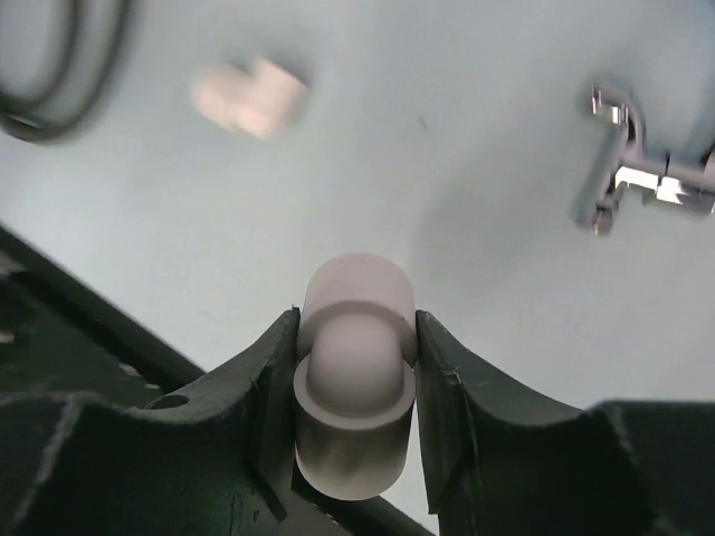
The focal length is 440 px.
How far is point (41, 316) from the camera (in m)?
0.384
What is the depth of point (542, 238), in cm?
27.3
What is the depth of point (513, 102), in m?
0.265
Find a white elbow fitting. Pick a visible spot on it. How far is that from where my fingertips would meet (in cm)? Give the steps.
Where the fingertips would meet: at (358, 320), depth ≈ 14.9 cm
White elbow fitting: at (353, 382), depth ≈ 11.2 cm
Forward = object depth - fingertip depth = 11.2 - 14.9 = -3.7 cm
Right of the fingertips ≈ -0.1 cm
Down from the fingertips ≈ 1.2 cm
Total distance = √(forward² + right² + down²) = √((-3.7)² + (-0.1)² + 1.2²) = 3.9 cm
